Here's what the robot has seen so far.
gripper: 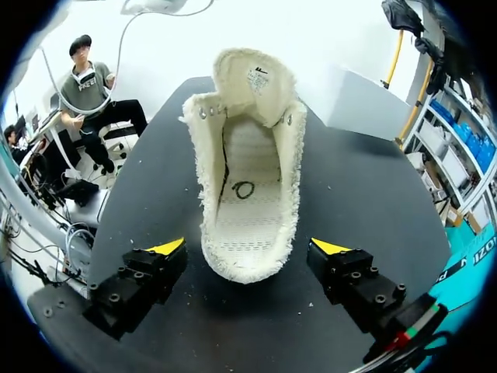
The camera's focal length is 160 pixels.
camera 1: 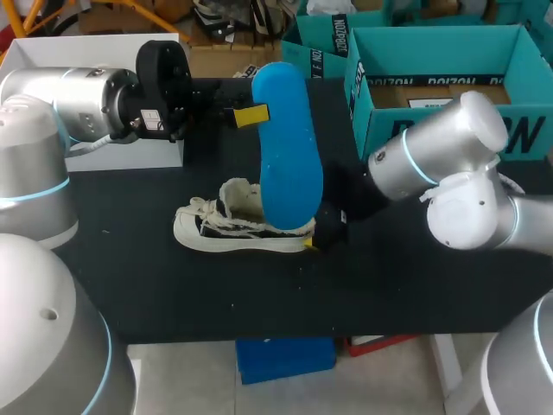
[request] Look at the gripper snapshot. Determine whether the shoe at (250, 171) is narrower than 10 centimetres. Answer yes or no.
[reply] Yes.
